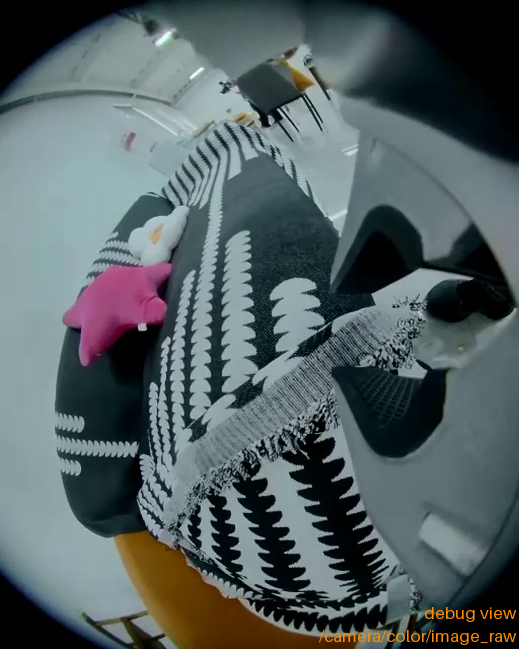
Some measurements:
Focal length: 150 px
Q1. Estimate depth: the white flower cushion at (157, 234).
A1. About 49.4 centimeters.

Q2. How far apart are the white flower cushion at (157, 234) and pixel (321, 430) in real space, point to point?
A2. About 74.1 centimeters.

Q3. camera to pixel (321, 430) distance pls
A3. About 9.4 centimeters.

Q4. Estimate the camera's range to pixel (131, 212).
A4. About 56.0 centimeters.

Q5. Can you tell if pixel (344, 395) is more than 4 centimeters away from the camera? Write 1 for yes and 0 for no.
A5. 1

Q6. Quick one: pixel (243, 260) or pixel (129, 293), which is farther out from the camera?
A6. Pixel (129, 293).

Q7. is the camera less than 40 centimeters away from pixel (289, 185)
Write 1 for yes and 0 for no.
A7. 1

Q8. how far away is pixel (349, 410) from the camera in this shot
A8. About 7.2 centimeters.

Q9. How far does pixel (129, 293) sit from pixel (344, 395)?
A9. About 45.6 centimeters.

